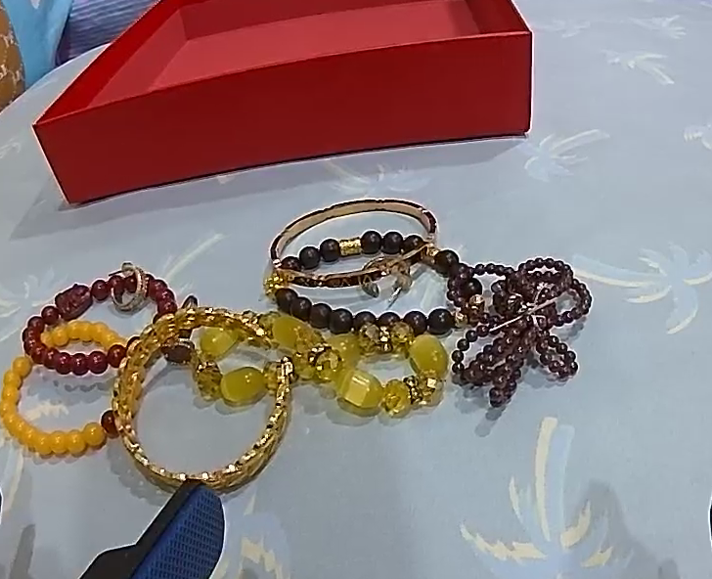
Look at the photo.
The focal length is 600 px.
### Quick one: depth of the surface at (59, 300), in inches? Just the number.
9.0

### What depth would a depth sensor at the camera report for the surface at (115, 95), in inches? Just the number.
13.7

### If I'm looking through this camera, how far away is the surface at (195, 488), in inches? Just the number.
4.3

